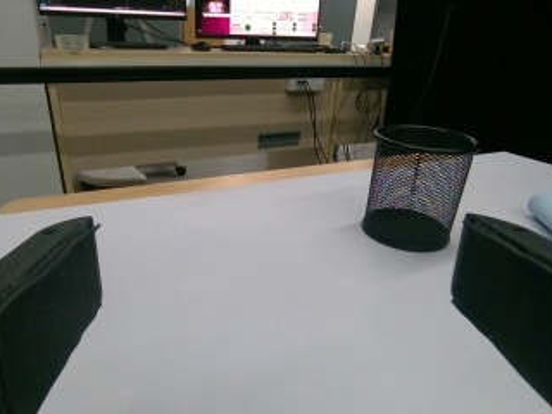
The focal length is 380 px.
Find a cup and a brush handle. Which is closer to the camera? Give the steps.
Cup: pixel (423, 159), depth ≈ 30.8 cm
Brush handle: pixel (549, 209), depth ≈ 39.4 cm
Depths: 30.8 < 39.4
Closer to the camera: cup
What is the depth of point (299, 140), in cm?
170.7
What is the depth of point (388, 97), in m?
1.56
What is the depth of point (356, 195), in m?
0.46
